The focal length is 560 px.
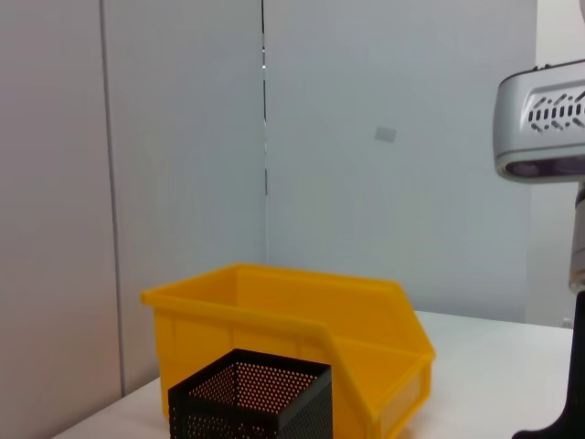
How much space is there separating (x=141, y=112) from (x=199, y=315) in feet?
0.803

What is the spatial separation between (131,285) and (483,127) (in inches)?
21.03

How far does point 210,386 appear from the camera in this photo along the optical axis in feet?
1.141

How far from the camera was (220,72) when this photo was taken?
0.753 meters

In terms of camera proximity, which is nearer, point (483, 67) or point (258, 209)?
point (483, 67)

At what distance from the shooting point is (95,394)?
0.530 meters

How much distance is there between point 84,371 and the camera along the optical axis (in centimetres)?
51.6

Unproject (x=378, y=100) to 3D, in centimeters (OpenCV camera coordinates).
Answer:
(14.1, -18.5, 84.8)

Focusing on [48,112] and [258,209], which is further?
[258,209]

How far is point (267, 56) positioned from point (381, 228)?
0.330 metres

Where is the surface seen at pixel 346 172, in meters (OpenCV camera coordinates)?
(0.096, -0.079, 0.880)

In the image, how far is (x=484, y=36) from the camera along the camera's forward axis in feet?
2.574

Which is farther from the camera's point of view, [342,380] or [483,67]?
[483,67]

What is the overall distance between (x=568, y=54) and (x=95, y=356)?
8.425 feet

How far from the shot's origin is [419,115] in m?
0.830

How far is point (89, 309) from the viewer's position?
518mm

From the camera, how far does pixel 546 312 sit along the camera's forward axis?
2716 millimetres

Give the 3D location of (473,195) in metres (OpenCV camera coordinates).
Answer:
(0.274, -0.039, 0.817)

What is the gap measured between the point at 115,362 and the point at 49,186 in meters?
0.194

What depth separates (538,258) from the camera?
8.816ft

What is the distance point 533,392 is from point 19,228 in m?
0.492

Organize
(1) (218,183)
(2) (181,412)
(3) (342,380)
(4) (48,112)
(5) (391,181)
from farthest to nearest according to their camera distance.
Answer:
(5) (391,181) > (1) (218,183) > (4) (48,112) > (3) (342,380) > (2) (181,412)

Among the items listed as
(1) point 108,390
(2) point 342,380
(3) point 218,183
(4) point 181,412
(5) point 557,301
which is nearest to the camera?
(4) point 181,412
